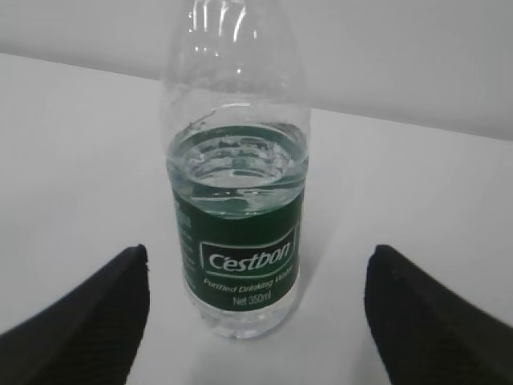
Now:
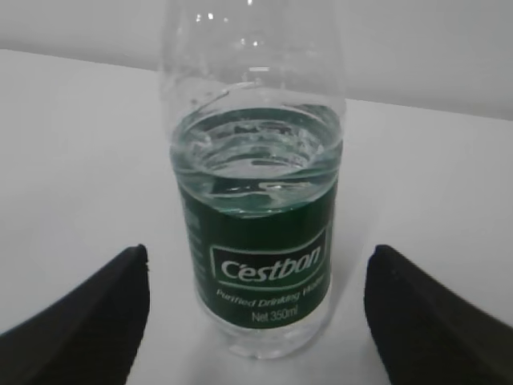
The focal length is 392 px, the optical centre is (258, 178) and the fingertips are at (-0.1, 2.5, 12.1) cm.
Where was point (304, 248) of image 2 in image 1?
[277, 243]
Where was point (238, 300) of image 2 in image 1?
[222, 287]
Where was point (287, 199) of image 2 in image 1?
[262, 203]
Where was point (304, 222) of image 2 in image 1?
[276, 222]
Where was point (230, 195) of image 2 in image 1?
[215, 199]
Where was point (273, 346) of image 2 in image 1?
[250, 327]
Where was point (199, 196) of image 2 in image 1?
[189, 200]
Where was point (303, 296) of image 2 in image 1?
[275, 283]
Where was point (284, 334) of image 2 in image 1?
[259, 315]
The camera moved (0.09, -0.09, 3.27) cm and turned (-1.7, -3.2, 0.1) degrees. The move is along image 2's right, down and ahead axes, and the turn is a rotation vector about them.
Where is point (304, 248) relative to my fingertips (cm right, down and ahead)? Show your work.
In image 1: (277, 243)
Lens distortion: small
Without the rotation = (277, 243) rotated by (1.7, 3.2, -0.1) degrees = (299, 231)
Shift in y = 231 - 248 = -17 px
Pixels from centre = 231 - 178 = 53 px
Depth = (focal length * move down - pixels from centre * move ahead) / shift = (392 * (-0.09) - 53 * 3.27) / (-17) = (-35.28 - 173.31) / (-17) = -208.59 / (-17) = 12.3 cm
Right of the camera = (x - centre x) * depth / focal length = (304 - 258) * 12.3 / 392 = 1.4 cm
Down from the camera = (y - centre y) * depth / focal length = (248 - 178) * 12.3 / 392 = 2.2 cm
Offset = (right, down, depth) - fingertips = (1.4, 2.2, 12.3) - (-0.1, 2.5, 12.1) = (1.5, -0.3, 0.2) cm
Is that point where the fingertips would close? yes
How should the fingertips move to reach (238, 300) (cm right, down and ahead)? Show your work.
In image 1: (222, 287)
Lens distortion: small
Without the rotation = (222, 287) rotated by (1.7, 3.2, -0.1) degrees = (244, 274)
Shift in y = 274 - 300 = -26 px
Pixels from centre = 274 - 178 = 96 px
Depth = (focal length * move down - pixels from centre * move ahead) / shift = (392 * (-0.09) - 96 * 3.27) / (-26) = (-35.28 - 313.92) / (-26) = -349.2 / (-26) = 13.4 cm
Right of the camera = (x - centre x) * depth / focal length = (238 - 258) * 13.4 / 392 = -0.7 cm
Down from the camera = (y - centre y) * depth / focal length = (300 - 178) * 13.4 / 392 = 4.2 cm
Offset = (right, down, depth) - fingertips = (-0.7, 4.2, 13.4) - (-0.1, 2.5, 12.1) = (-0.6, 1.7, 1.3) cm
Is that point where the fingertips would close? no
